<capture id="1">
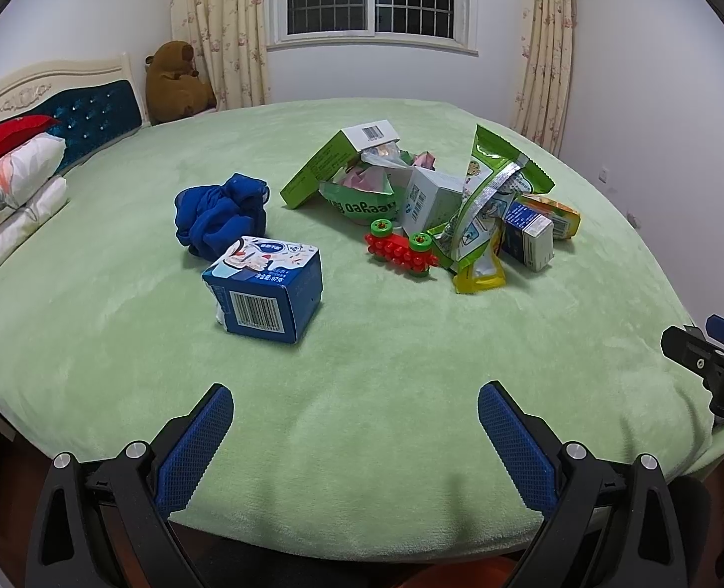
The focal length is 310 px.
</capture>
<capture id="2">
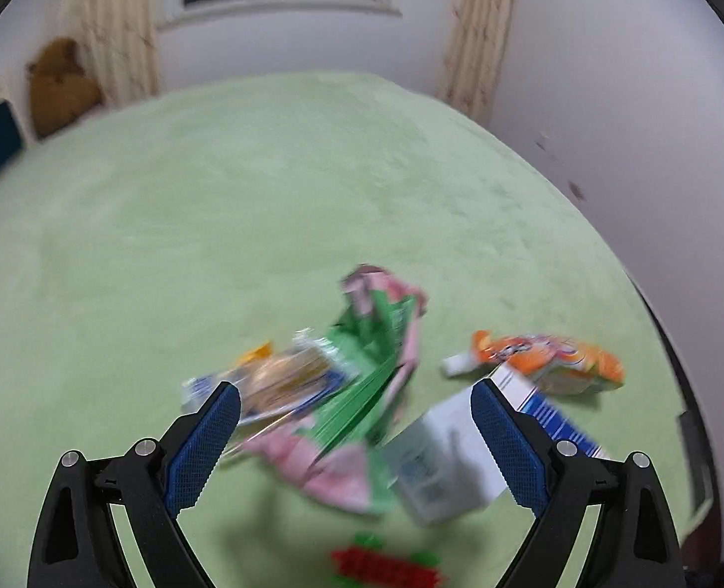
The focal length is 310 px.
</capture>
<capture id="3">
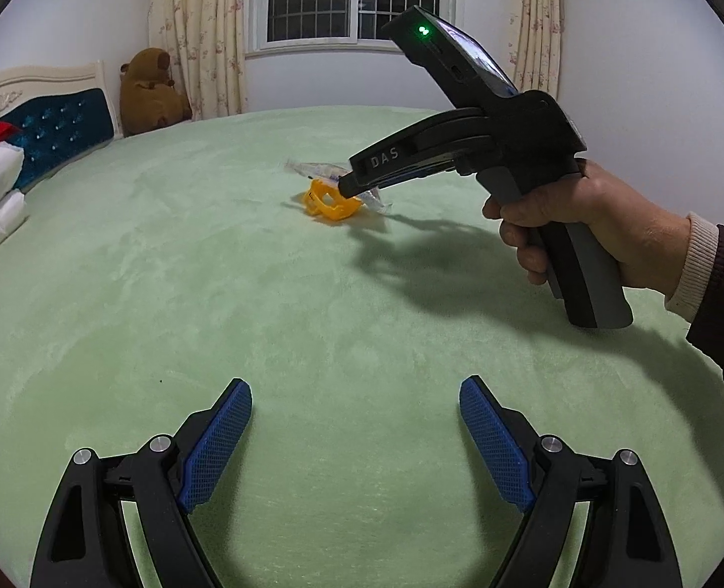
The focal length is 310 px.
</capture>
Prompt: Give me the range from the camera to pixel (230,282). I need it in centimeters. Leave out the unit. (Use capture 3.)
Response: 18.9

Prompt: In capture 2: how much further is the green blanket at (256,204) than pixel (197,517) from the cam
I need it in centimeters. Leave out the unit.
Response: 21.9

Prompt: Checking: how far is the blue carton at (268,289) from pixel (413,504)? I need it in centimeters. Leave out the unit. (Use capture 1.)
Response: 14.9

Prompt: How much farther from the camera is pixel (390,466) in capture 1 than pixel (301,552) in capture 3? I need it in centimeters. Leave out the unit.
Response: 7.2

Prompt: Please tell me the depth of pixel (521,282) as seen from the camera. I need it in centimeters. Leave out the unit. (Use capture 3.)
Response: 19.3

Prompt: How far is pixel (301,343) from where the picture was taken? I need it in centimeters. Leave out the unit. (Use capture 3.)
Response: 15.1

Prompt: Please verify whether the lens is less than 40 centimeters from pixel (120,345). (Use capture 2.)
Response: Yes.

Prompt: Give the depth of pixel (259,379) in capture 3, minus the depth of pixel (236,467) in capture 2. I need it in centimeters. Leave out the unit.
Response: -4.0

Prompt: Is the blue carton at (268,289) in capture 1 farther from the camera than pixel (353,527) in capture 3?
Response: Yes.

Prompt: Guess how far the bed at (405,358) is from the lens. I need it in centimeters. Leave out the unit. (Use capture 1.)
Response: 19.7

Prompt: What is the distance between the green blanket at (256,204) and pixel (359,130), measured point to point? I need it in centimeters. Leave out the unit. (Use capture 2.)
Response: 31.9

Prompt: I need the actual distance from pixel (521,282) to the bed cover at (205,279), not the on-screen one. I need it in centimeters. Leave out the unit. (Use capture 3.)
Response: 21.8

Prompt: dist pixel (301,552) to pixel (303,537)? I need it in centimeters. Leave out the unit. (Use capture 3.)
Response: 0.6

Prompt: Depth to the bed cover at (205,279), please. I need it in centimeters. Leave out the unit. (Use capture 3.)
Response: 19.0

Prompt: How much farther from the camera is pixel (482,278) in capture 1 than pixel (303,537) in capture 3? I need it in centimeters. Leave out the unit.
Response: 16.9

